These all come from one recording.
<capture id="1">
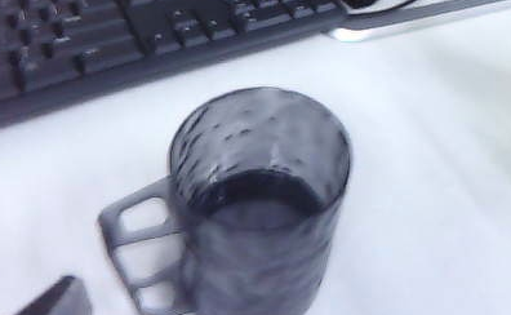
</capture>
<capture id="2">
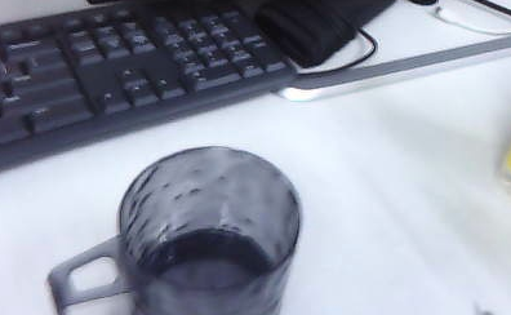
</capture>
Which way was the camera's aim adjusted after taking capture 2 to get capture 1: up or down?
down
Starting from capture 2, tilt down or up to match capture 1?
down
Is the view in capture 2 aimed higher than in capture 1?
yes
